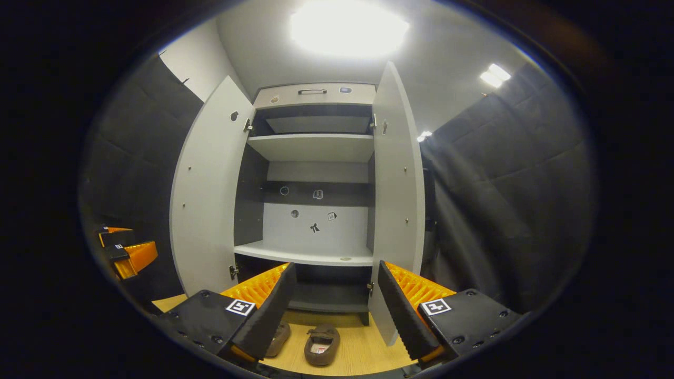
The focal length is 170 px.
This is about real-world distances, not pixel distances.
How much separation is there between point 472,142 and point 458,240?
27.44 inches

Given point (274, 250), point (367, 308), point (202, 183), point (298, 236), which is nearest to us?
point (202, 183)

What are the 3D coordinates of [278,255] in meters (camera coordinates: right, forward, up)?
(-0.183, 0.462, -0.215)

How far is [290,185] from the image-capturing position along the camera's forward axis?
76.1 centimetres

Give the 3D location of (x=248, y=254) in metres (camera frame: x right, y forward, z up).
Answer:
(-0.281, 0.446, -0.218)

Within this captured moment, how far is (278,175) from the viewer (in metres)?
0.770

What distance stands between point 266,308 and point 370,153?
0.676m

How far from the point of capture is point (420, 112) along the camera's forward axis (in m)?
1.447

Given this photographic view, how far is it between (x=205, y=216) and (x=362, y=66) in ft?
5.391

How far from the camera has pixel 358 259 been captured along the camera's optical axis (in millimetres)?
479

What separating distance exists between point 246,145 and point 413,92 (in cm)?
174.8

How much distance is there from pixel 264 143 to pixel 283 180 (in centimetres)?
24.1

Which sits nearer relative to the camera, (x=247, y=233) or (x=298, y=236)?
(x=247, y=233)

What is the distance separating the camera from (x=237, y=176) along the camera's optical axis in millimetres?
496

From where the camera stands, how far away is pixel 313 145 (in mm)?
605

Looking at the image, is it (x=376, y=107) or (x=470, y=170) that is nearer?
(x=376, y=107)

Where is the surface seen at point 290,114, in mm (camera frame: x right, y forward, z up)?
(-194, 604, 369)

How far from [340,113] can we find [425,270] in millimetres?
1221

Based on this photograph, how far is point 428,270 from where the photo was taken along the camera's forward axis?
3.188 ft

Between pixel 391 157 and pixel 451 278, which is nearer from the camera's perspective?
pixel 391 157

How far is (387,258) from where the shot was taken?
0.329 m

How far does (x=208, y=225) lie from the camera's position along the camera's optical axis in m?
0.343

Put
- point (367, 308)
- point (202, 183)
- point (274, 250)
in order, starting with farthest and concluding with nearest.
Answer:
point (274, 250)
point (367, 308)
point (202, 183)
